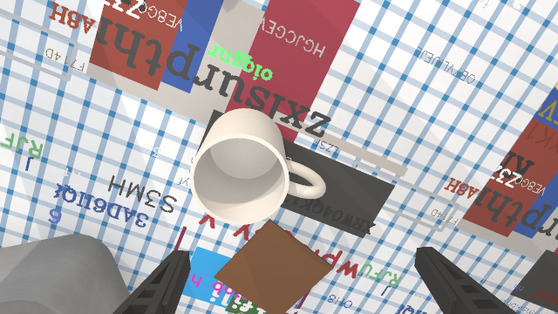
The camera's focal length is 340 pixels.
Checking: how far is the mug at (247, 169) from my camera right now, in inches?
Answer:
It's about 12.8 inches away.
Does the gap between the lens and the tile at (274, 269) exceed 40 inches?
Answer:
no
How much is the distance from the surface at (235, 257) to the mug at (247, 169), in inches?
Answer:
Looks like 4.0 inches.
